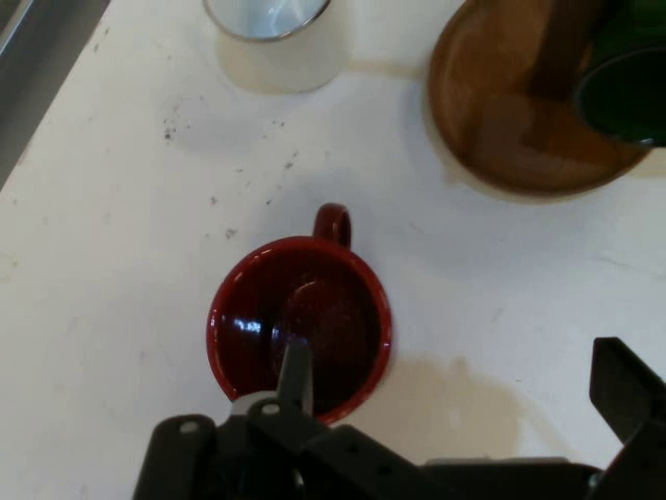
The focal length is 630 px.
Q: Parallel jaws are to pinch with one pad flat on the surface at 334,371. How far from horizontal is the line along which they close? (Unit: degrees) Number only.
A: 86
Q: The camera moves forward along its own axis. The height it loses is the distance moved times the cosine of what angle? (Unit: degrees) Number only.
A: 17
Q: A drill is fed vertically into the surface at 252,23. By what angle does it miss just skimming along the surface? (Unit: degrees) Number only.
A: 15
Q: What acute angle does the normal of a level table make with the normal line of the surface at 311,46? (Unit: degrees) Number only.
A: 85
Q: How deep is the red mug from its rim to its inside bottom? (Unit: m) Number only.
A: 0.088
